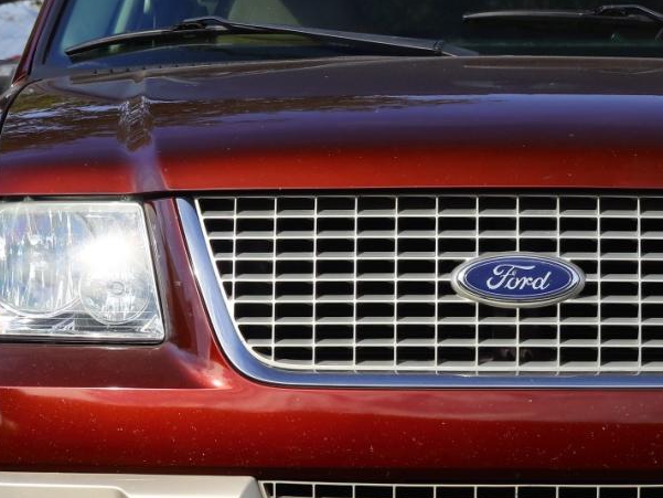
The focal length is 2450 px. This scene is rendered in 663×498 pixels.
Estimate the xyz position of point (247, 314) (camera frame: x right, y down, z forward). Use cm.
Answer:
(-12, 10, 365)

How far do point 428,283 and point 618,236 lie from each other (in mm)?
292

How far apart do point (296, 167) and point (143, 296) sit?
0.30 m

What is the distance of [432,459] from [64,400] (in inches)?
21.8

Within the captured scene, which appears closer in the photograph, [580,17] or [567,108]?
[567,108]

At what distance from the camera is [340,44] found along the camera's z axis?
444 cm

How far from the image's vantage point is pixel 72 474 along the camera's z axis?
3.61m

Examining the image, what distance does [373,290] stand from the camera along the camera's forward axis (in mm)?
3629

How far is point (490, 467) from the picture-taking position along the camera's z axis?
3512mm

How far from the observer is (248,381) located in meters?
3.58

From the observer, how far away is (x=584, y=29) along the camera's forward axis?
14.9ft

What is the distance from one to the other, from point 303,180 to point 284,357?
26 centimetres

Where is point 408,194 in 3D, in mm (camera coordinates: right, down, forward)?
(115, -80, 3640)

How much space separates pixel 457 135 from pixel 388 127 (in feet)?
0.37

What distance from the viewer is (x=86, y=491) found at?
358 centimetres

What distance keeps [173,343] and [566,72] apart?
879 millimetres

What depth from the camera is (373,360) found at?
3614 millimetres

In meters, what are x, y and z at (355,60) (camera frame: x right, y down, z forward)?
(0.04, -0.33, 4.29)

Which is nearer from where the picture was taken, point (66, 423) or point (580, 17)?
point (66, 423)

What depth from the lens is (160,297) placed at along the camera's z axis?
3680mm
